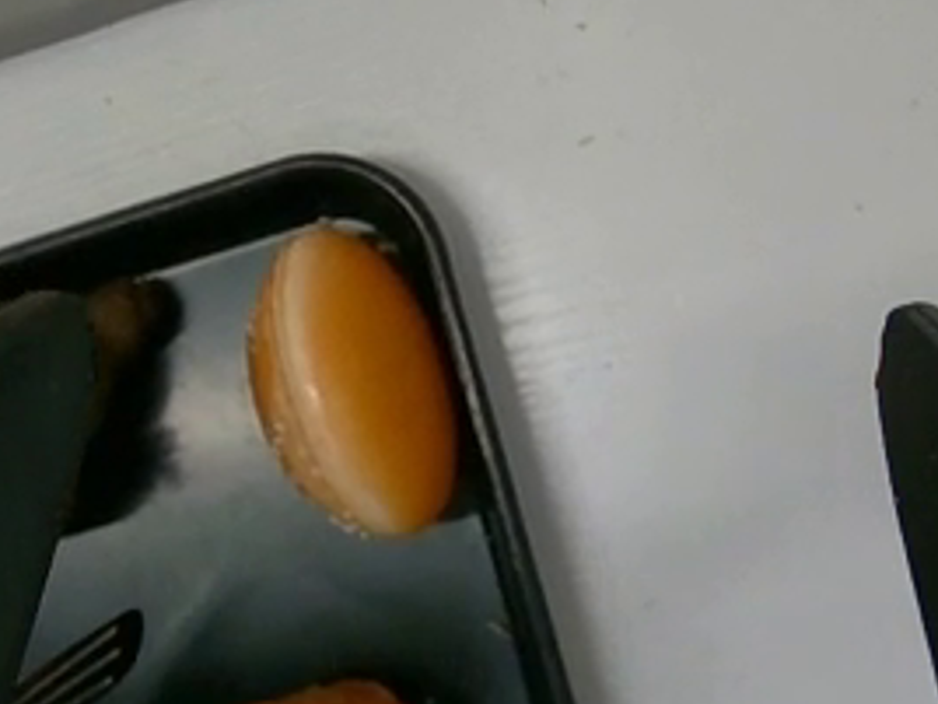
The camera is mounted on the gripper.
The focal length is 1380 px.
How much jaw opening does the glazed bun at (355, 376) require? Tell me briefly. 5.2 cm or so.
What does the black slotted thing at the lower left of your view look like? The end of a slotted spatula or fork
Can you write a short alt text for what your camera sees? A glossy orange-brown item lies in the corner of a dark-rimmed tray on a white surface, with dark gripper fingers at the edges.
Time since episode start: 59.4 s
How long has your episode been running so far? It has been running for 59.4 seconds.
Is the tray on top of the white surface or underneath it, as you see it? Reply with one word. On
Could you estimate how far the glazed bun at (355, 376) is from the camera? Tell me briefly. About 35.2 cm.
